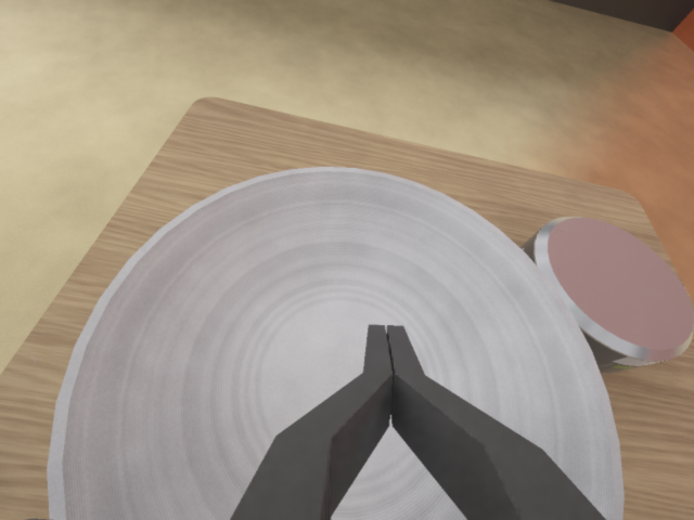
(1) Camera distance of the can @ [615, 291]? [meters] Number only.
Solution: 0.154
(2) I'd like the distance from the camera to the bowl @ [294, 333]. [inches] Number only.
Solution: 5.8
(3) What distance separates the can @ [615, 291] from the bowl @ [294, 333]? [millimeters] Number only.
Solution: 160
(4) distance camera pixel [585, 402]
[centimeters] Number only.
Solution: 11.2
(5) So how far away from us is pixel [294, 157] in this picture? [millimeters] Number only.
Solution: 217
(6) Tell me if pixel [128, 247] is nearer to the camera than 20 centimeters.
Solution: Yes.
